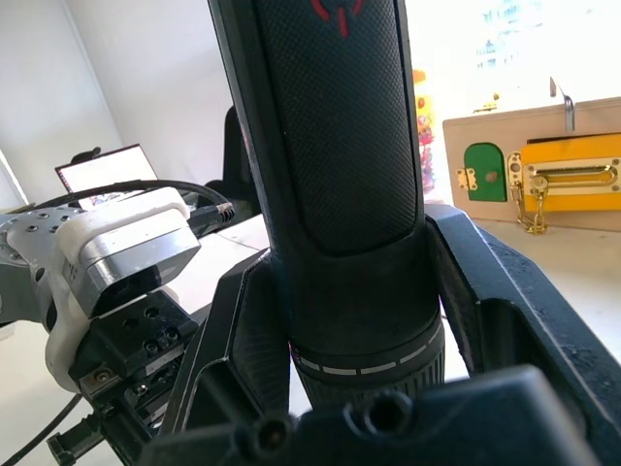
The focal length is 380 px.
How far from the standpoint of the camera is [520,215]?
1.376 ft

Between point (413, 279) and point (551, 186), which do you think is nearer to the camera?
point (413, 279)

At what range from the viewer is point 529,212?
41.1 cm

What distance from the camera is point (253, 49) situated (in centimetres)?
6.1

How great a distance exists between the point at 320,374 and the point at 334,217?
1.51 inches

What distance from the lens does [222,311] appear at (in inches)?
2.87

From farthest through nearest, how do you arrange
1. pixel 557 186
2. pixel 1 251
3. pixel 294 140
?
pixel 557 186, pixel 1 251, pixel 294 140

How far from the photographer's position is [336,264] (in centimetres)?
7.3

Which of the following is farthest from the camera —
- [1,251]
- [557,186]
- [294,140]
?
[557,186]

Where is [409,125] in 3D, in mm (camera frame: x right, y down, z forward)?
(18, -19, 70)

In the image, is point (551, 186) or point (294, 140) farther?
point (551, 186)

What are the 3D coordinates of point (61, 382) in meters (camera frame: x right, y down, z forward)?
(-0.116, 0.071, 0.175)

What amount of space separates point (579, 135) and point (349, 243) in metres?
0.383

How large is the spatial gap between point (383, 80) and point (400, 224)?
26mm

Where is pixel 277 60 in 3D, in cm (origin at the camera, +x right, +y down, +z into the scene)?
(-0.5, -2.7, 6.0)

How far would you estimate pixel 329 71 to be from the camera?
2.43 inches

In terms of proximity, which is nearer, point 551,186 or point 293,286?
point 293,286

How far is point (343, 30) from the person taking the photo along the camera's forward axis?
61 millimetres

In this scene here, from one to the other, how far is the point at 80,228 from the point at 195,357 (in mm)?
86

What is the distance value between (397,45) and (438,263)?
0.134 feet

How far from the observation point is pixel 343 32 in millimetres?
61

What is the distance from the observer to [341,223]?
7.1 centimetres
